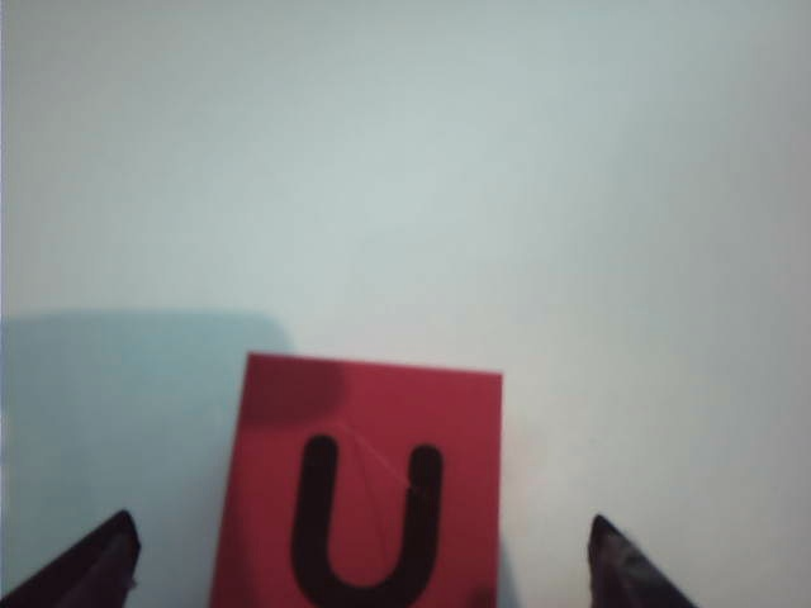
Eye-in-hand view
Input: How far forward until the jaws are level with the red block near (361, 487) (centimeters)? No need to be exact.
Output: The remaining forward travel before the fingers are even with the red block near (361, 487) is 1 centimeter.
